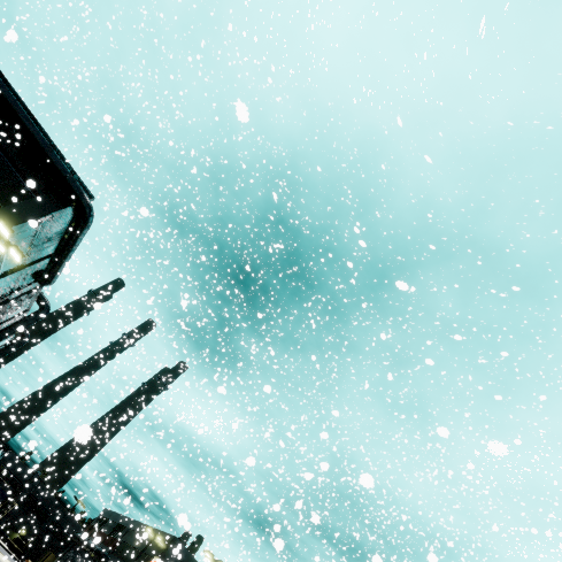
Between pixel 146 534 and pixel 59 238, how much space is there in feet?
71.7

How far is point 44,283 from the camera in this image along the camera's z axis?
27.2m

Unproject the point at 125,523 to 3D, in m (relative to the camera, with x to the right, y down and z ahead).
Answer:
(-18.58, 29.29, 43.18)

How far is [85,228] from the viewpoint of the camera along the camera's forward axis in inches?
804

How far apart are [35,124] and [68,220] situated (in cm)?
519

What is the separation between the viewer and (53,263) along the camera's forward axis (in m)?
24.4

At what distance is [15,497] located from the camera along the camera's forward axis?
245 ft

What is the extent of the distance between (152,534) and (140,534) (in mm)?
6914

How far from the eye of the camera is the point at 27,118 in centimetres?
1894

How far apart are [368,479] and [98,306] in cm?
421

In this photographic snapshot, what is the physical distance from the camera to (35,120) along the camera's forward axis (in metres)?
20.3

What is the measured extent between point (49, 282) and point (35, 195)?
9.80 metres

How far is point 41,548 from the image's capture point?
206ft

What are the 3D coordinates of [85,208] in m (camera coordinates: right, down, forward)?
(-10.06, -3.64, 19.56)

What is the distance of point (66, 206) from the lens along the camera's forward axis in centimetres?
1980

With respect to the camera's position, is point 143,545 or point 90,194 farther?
point 143,545

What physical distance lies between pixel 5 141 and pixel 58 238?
6.48 m

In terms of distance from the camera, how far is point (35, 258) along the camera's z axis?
81.5 ft

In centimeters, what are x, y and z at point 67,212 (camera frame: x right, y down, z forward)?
(-1146, -360, 2038)
